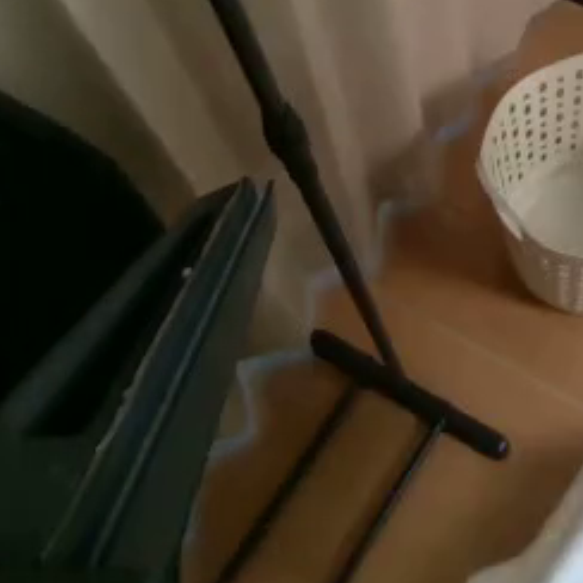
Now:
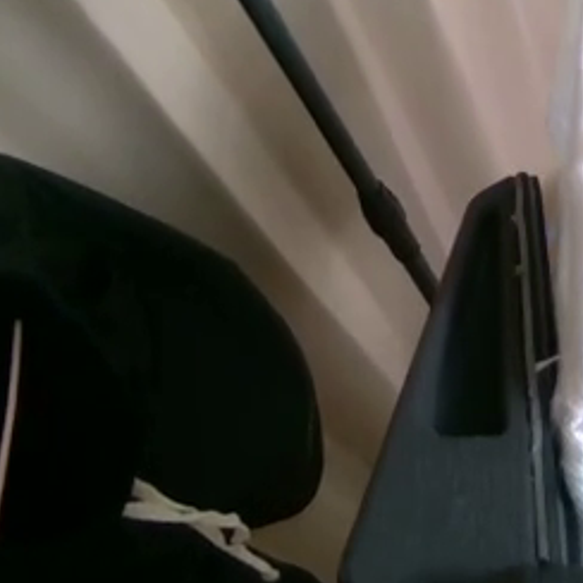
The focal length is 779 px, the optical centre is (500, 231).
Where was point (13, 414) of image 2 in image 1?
out of view
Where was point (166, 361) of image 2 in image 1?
[28, 269]
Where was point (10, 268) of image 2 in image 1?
out of view
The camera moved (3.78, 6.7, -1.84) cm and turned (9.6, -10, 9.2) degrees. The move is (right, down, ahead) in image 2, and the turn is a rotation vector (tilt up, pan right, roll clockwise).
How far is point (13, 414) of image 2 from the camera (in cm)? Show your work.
Match in image 1: out of view, so can't triangulate
Estimated depth ≈ 43.9 cm
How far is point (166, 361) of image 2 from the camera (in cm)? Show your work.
Match in image 1: (28, 269)
Lens distortion: small
Corrected for the turn = (28, 269) rotated by (-9.6, 10, -9.2) degrees = (208, 454)
Shift in y = 454 - 361 = 93 px
Pixels from centre = 454 - 231 = 223 px
Depth = (focal length × move down - pixels from centre × move ahead) / shift = (779 × 6.7 - 223 × (-1.84)) / 93 = (5219.3 - (-410.32)) / 93 = 5629.62 / 93 = 60.5 cm
